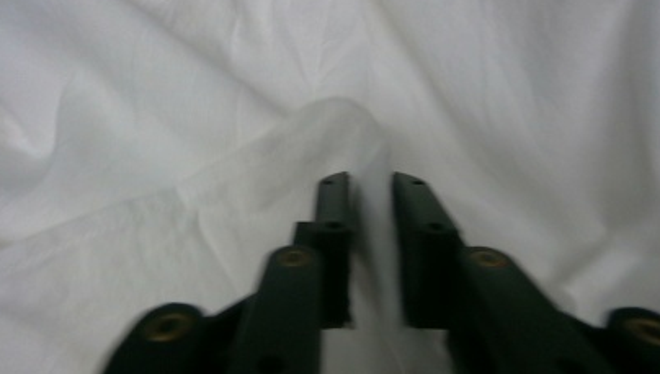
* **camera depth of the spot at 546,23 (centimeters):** 15.6
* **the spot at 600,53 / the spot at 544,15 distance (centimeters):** 2.9
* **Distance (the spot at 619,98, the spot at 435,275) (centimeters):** 13.2
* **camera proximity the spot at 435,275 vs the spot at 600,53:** spot at 435,275
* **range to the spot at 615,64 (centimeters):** 14.7
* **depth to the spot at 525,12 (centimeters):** 15.9
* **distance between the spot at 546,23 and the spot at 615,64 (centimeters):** 3.3
